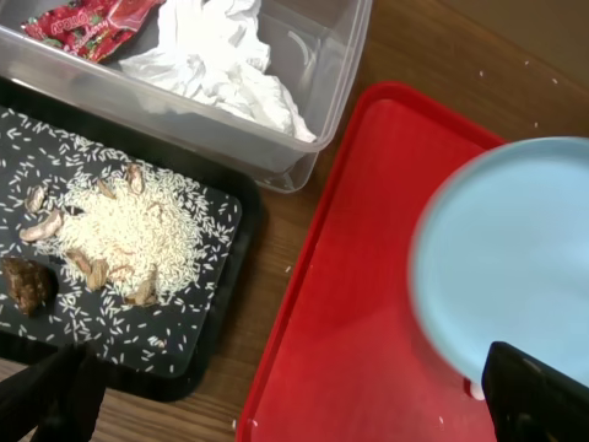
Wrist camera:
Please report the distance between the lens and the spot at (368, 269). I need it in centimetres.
about 39.2cm
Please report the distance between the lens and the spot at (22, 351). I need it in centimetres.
about 29.1cm
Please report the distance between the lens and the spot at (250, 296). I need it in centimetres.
about 35.8cm
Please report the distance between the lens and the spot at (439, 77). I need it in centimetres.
about 46.5cm
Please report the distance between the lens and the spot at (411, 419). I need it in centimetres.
about 37.5cm
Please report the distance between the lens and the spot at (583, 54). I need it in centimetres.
about 54.2cm
